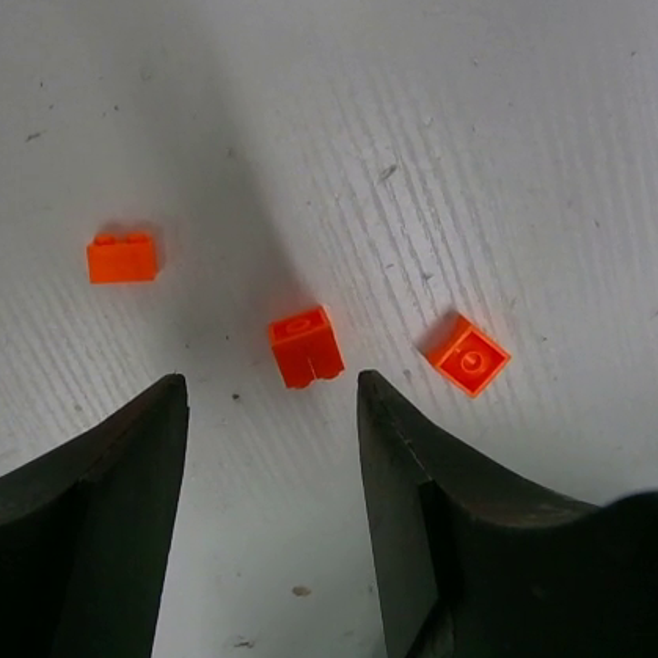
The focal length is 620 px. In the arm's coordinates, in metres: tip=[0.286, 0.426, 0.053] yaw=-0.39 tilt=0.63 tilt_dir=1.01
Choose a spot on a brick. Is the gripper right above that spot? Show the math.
Brick: at (307, 347)
Going straight down, the gripper lands at: (264, 354)
Offset right in the image ≈ 0.009 m
Offset up in the image ≈ 0.006 m
Image right, in the arm's axes = (cos(yaw), sin(yaw)) = (cos(-0.39), sin(-0.39)) = (0.925, -0.380)
Image up, in the arm's axes = (-sin(yaw), cos(yaw)) = (0.380, 0.925)
Move = offset right × image right + offset up × image up = 0.009 × (0.925, -0.380) + 0.006 × (0.380, 0.925) = (0.011, 0.002) m
New position = tip + move = (0.286, 0.426) + (0.011, 0.002) = (0.297, 0.428) m
Distance to move = √(0.011² + 0.002²) = 0.011 m
Lined up (within 0.02 m)? 0.011 < 0.02, so yes
